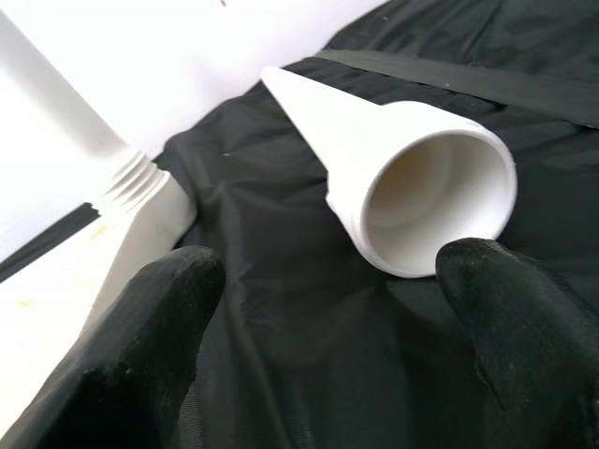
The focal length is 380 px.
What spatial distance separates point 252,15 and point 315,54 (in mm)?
101

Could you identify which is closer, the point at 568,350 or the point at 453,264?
the point at 568,350

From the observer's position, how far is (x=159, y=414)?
65mm

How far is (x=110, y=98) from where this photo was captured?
1.546 feet

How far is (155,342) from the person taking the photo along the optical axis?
0.07 meters

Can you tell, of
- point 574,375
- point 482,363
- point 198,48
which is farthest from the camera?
point 198,48

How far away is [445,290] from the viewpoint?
9.9 centimetres

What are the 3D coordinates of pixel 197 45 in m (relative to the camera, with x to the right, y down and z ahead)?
(-0.125, -0.215, 0.466)

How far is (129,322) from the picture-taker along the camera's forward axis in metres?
0.06

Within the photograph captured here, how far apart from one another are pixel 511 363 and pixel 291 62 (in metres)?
0.50

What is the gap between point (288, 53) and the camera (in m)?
0.50

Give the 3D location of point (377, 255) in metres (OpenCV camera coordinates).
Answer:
(0.026, 0.012, 0.123)

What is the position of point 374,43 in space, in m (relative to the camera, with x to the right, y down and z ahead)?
(0.096, -0.223, 0.478)

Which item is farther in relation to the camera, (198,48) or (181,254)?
(198,48)

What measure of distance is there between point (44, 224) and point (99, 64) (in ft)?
0.72

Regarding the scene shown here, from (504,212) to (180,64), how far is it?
1.468ft

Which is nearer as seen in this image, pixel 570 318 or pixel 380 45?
pixel 570 318

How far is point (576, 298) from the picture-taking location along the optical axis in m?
0.07

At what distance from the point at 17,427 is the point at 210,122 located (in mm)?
474

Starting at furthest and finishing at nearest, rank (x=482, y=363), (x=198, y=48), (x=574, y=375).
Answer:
1. (x=198, y=48)
2. (x=482, y=363)
3. (x=574, y=375)

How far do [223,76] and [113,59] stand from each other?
0.13 meters

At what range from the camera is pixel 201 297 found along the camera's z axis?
3.37 inches

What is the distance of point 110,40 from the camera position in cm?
44.9
